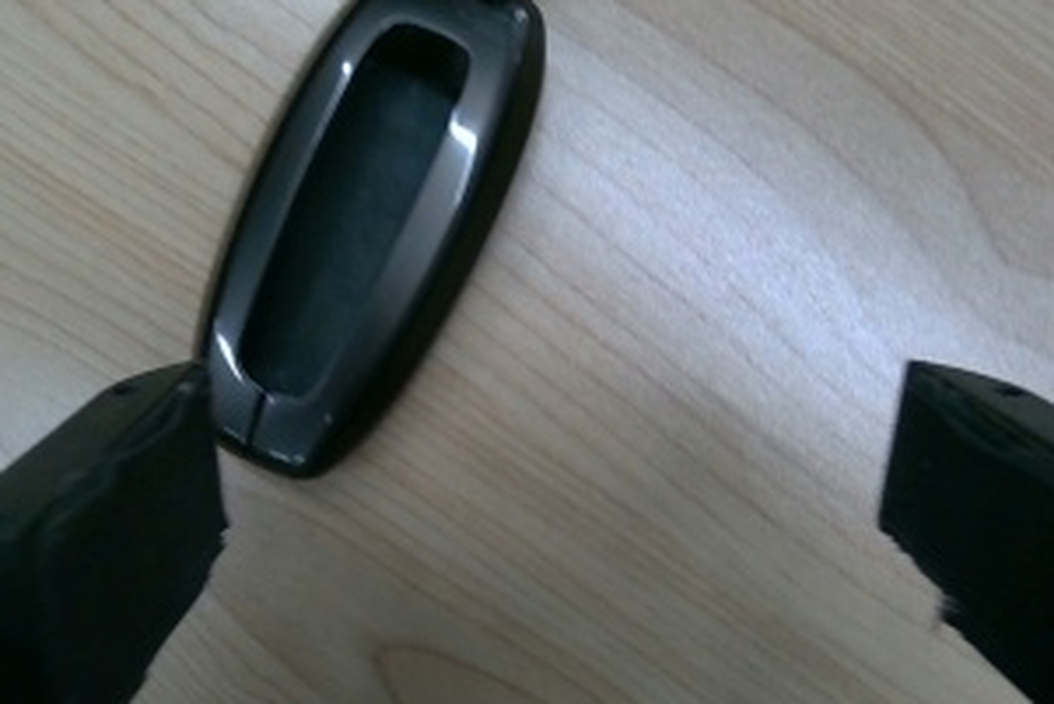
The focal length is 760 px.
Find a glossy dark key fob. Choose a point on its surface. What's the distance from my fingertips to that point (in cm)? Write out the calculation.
Where the fingertips would meet: pixel (542, 394), depth ≈ 11.2 cm
Glossy dark key fob: pixel (376, 187), depth ≈ 12.4 cm
Ahead = object depth − fingertip depth = 12.4 − 11.2 = 1.2 cm
Right of the fingertips ≈ -2.6 cm
Down from the fingertips ≈ -3.3 cm
Distance = √(ahead² + right² + down²) = √(1.2² + (-2.6)² + (-3.3)²) = 4.4 cm
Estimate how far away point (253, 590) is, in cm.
13.7
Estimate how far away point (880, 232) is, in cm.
13.2
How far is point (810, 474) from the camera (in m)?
0.131
